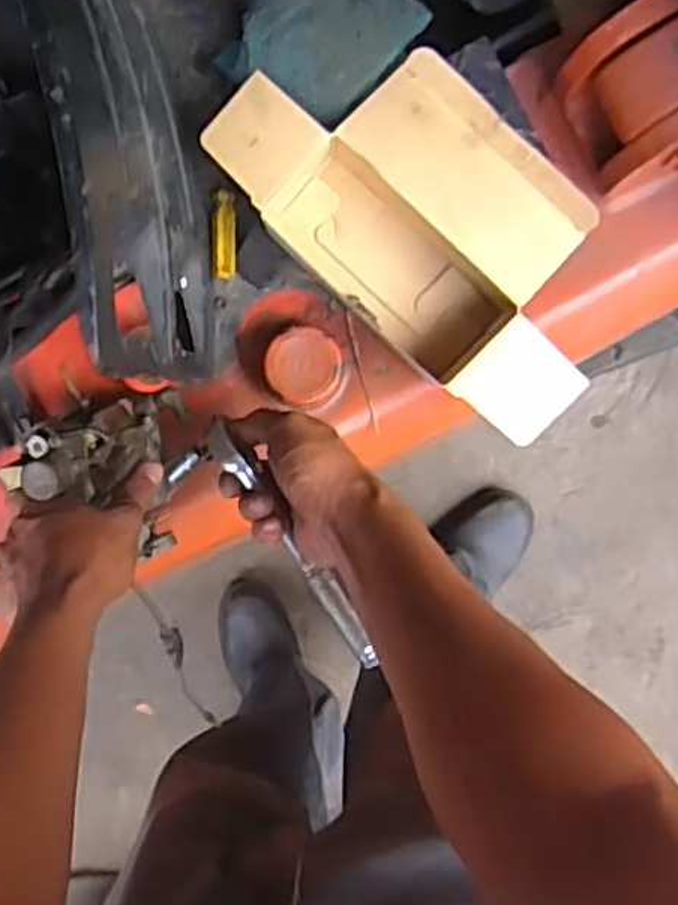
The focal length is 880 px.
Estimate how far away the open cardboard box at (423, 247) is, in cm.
61.9
